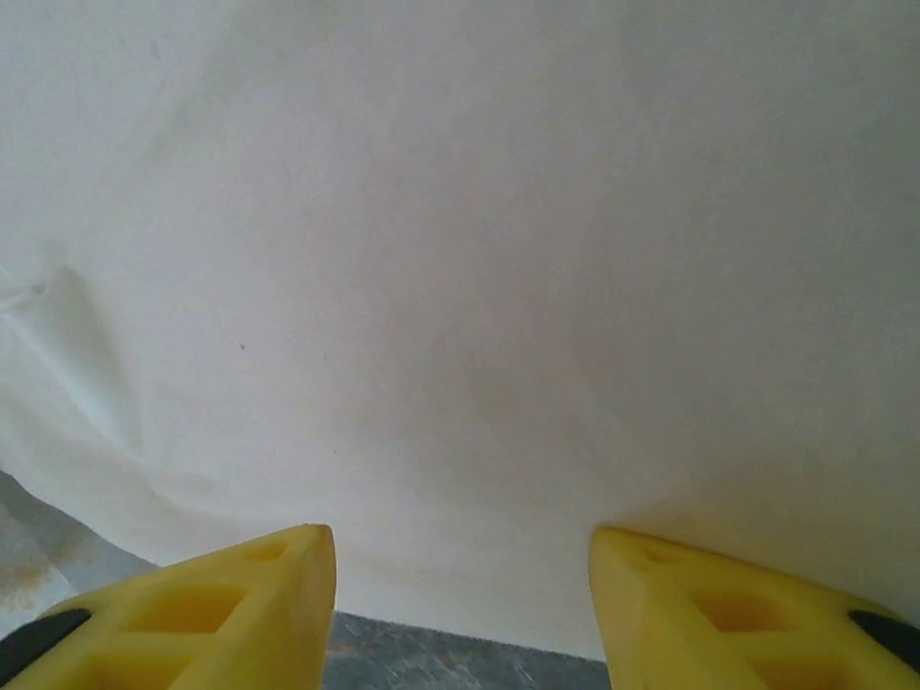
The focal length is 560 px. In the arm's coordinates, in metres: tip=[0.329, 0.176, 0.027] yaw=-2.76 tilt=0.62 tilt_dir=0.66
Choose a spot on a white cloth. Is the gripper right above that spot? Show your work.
White cloth: pixel (462, 283)
Going straight down, the gripper lands at: (504, 505)
Gap right in the picture ≈ -0.009 m
Gap up in the picture ≈ 0.042 m
Picture right, in the arm's axes = (cos(yaw), sin(yaw)) = (cos(-2.76), sin(-2.76)) = (-0.928, -0.372)
Picture up, in the arm's axes = (-sin(yaw), cos(yaw)) = (0.372, -0.928)
Move = gap right × picture right + gap up × picture up = -0.009 × (-0.928, -0.372) + 0.042 × (0.372, -0.928) = (0.024, -0.036) m
Target = tip + move = (0.329, 0.176) + (0.024, -0.036) = (0.353, 0.140) m
Length of the move = √(0.024² + (-0.036)²) = 0.043 m
Lined up (within 0.02 m)? 0.043 ≥ 0.02, so no
